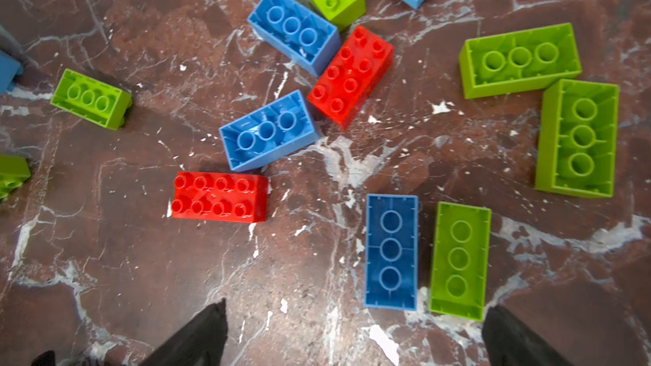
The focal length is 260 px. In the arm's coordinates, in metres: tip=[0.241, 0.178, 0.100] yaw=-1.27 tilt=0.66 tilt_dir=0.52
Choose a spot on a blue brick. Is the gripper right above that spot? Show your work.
Blue brick: at (390, 280)
Spot straight below the gripper: (366, 274)
Gap right in the image ≈ 0.014 m
Gap up in the image ≈ -0.004 m
Image right, in the arm's axes = (cos(yaw), sin(yaw)) = (cos(-1.27), sin(-1.27)) = (0.296, -0.955)
Image up, in the arm's axes = (-sin(yaw), cos(yaw)) = (0.955, 0.296)
Move = gap right × image right + gap up × image up = 0.014 × (0.296, -0.955) + (-0.004) × (0.955, 0.296) = (0.000, -0.015) m
Target = tip + move = (0.241, 0.178) + (0.000, -0.015) = (0.241, 0.163) m
Length of the move = √(0.000² + (-0.015)²) = 0.015 m
Lined up (within 0.02 m)? 0.015 < 0.02, so yes
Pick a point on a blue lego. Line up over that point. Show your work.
Blue lego: at (271, 132)
Spot straight below the gripper: (366, 274)
Gap right in the image ≈ -0.071 m
Gap up in the image ≈ 0.090 m
Image right, in the arm's axes = (cos(yaw), sin(yaw)) = (cos(-1.27), sin(-1.27)) = (0.296, -0.955)
Image up, in the arm's axes = (-sin(yaw), cos(yaw)) = (0.955, 0.296)
Move = gap right × image right + gap up × image up = -0.071 × (0.296, -0.955) + 0.090 × (0.955, 0.296) = (0.065, 0.094) m
Target = tip + move = (0.241, 0.178) + (0.065, 0.094) = (0.306, 0.272) m
Length of the move = √(0.065² + 0.094²) = 0.114 m
Lined up before moving (within 0.02 m)? 0.114 ≥ 0.02, so no
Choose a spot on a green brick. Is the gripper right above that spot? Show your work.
Green brick: at (518, 61)
Spot straight below the gripper: (366, 274)
Gap right in the image ≈ 0.103 m
Gap up in the image ≈ 0.128 m
Image right, in the arm's axes = (cos(yaw), sin(yaw)) = (cos(-1.27), sin(-1.27)) = (0.296, -0.955)
Image up, in the arm's axes = (-sin(yaw), cos(yaw)) = (0.955, 0.296)
Move = gap right × image right + gap up × image up = 0.103 × (0.296, -0.955) + 0.128 × (0.955, 0.296) = (0.153, -0.060) m
Target = tip + move = (0.241, 0.178) + (0.153, -0.060) = (0.394, 0.118) m
Length of the move = √(0.153² + (-0.060)²) = 0.164 m
Lined up (within 0.02 m)? 0.164 ≥ 0.02, so no
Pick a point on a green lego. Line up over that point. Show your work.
Green lego: at (463, 222)
Spot straight below the gripper: (366, 274)
Gap right in the image ≈ 0.061 m
Gap up in the image ≈ 0.029 m
Image right, in the arm's axes = (cos(yaw), sin(yaw)) = (cos(-1.27), sin(-1.27)) = (0.296, -0.955)
Image up, in the arm's axes = (-sin(yaw), cos(yaw)) = (0.955, 0.296)
Move = gap right × image right + gap up × image up = 0.061 × (0.296, -0.955) + 0.029 × (0.955, 0.296) = (0.046, -0.050) m
Target = tip + move = (0.241, 0.178) + (0.046, -0.050) = (0.287, 0.128) m
Length of the move = √(0.046² + (-0.050)²) = 0.068 m
Lined up before moving (within 0.02 m)? 0.068 ≥ 0.02, so no
